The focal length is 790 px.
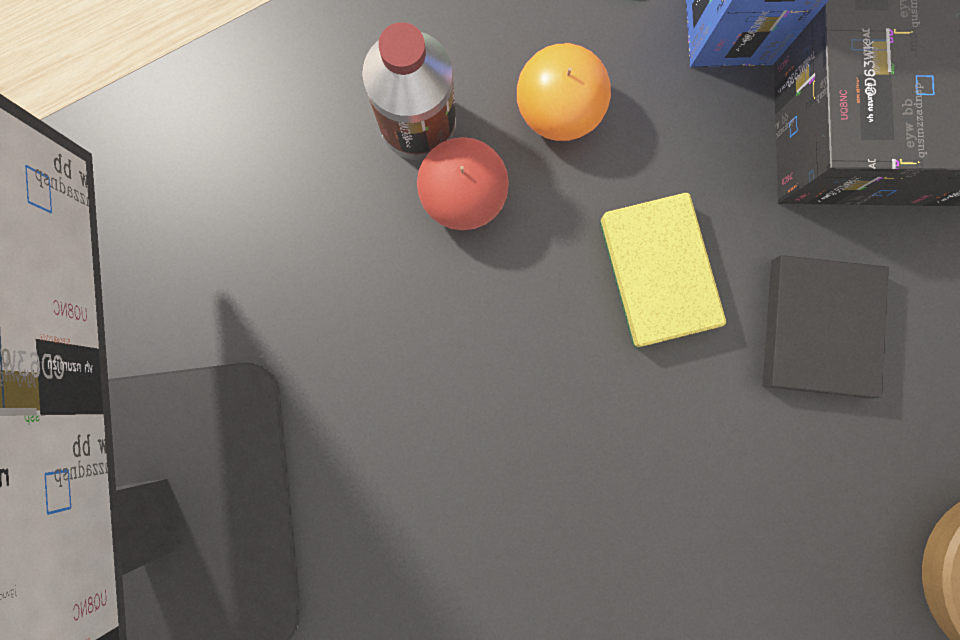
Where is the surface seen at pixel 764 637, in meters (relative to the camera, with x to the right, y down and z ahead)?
(0.219, 0.244, 0.608)

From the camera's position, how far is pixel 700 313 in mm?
611

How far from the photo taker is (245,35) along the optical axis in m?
0.660

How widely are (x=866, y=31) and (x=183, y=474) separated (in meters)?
0.600

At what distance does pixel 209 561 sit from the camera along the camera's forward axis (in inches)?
23.74

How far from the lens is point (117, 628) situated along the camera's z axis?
48.2cm

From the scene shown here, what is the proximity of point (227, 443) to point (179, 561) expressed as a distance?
95 millimetres

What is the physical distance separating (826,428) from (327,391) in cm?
39.7

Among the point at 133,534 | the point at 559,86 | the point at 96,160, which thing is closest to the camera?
the point at 133,534

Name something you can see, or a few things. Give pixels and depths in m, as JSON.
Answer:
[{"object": "sponge", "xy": [662, 270], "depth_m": 0.614}]

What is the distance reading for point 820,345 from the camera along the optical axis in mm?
610

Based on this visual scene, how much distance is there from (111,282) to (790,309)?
539mm

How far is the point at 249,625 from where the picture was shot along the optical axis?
598mm

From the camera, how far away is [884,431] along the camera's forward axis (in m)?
0.626

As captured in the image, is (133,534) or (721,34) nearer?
(133,534)

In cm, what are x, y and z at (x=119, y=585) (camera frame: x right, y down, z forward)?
(-22.4, 16.5, 49.2)

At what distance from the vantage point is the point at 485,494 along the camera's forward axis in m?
0.619

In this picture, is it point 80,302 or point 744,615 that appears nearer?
point 80,302
